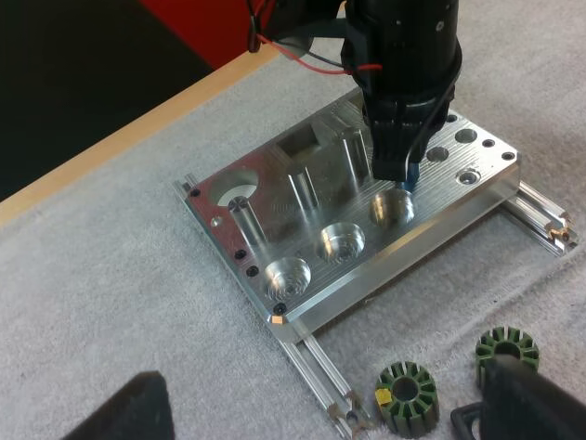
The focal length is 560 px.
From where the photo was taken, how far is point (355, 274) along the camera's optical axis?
42.4 cm

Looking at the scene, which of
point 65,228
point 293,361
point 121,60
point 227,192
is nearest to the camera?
point 293,361

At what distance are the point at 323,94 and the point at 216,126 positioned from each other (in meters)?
0.131

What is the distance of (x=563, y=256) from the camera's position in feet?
1.455

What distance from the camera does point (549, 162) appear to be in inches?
19.98

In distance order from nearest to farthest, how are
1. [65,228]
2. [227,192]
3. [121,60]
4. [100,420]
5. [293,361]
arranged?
1. [100,420]
2. [293,361]
3. [227,192]
4. [65,228]
5. [121,60]

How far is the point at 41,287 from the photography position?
574 millimetres

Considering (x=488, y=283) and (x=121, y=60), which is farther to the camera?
(x=121, y=60)

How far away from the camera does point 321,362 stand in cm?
41.4

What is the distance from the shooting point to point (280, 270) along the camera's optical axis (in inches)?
17.25

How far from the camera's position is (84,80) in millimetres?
973

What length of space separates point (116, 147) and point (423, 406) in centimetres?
49.7

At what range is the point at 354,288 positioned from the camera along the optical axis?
43.0cm

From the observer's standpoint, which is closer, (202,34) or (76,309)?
(76,309)

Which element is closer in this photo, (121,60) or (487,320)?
(487,320)

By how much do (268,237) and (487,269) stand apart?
0.586ft

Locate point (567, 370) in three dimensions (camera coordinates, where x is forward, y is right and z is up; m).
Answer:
(0.387, 0.189, -0.104)

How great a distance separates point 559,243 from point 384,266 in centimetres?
14.0

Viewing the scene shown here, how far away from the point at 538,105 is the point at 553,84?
33mm

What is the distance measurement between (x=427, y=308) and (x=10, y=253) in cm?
44.6

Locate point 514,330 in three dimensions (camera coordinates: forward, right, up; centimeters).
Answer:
(37.7, 14.9, -7.4)

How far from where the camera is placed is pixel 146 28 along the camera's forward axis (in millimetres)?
982

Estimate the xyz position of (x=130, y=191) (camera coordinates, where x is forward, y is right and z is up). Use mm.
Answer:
(634, -180, 31)
